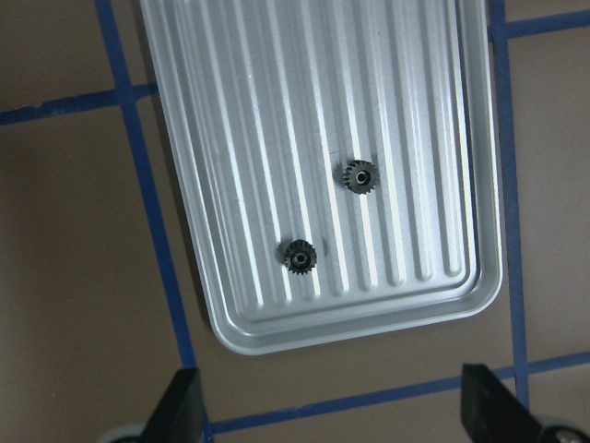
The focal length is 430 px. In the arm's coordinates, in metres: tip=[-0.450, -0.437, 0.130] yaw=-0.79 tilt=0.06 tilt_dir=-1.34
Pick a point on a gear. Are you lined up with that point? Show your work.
Gear: pixel (361, 174)
Spot straight below the gripper: (305, 277)
Offset right in the picture ≈ 0.038 m
Offset up in the picture ≈ 0.069 m
Picture right, in the arm's axes = (cos(yaw), sin(yaw)) = (cos(-0.79), sin(-0.79)) = (0.704, -0.710)
Picture up, in the arm's axes = (-sin(yaw), cos(yaw)) = (0.710, 0.704)
Move = offset right × picture right + offset up × picture up = 0.038 × (0.704, -0.710) + 0.069 × (0.710, 0.704) = (0.076, 0.022) m
New position = tip + move = (-0.450, -0.437) + (0.076, 0.022) = (-0.374, -0.415) m
Length of the move = √(0.076² + 0.022²) = 0.079 m
Lined up (within 0.02 m)? 0.079 ≥ 0.02, so no
